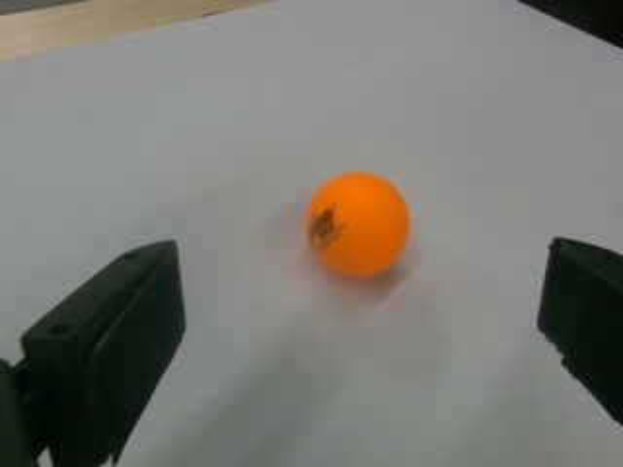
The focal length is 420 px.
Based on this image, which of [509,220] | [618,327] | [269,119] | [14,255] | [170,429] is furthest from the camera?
[269,119]

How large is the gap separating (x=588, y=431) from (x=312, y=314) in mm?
104

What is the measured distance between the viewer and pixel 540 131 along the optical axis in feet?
0.84

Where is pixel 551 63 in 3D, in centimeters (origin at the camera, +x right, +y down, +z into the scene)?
(18.5, -13.1, 31.8)

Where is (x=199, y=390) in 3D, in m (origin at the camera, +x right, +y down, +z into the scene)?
(-0.036, 0.050, 0.135)

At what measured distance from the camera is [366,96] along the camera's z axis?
0.843 ft

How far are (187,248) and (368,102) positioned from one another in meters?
0.15

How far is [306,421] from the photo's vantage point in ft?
0.44

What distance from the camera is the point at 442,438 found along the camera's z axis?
13.5 centimetres

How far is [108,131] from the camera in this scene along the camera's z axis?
0.682 feet

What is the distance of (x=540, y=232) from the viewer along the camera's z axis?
7.90 inches

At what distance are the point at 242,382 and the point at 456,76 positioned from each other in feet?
0.81

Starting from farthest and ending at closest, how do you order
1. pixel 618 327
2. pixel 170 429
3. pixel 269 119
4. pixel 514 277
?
pixel 269 119 → pixel 514 277 → pixel 170 429 → pixel 618 327

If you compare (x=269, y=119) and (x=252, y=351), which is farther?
(x=269, y=119)

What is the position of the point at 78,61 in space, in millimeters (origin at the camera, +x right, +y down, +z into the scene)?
(-134, -99, 243)

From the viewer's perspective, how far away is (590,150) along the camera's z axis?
0.823 feet

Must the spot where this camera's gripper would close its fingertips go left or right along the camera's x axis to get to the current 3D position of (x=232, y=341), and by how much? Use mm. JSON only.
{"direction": "left", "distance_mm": 40}

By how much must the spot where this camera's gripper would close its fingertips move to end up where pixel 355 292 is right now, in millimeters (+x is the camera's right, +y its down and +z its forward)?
(5, 17, 54)

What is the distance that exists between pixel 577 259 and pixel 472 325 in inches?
3.83

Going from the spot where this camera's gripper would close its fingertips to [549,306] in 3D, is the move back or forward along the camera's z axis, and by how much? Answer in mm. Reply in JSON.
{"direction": "back", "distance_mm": 35}

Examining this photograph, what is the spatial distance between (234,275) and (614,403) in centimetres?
12.7

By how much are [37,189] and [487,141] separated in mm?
231

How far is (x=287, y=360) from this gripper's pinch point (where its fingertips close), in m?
0.05

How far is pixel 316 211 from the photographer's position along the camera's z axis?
15.2 centimetres

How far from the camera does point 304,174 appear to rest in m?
0.21

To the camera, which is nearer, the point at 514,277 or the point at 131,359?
the point at 131,359

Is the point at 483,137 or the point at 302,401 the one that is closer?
the point at 302,401
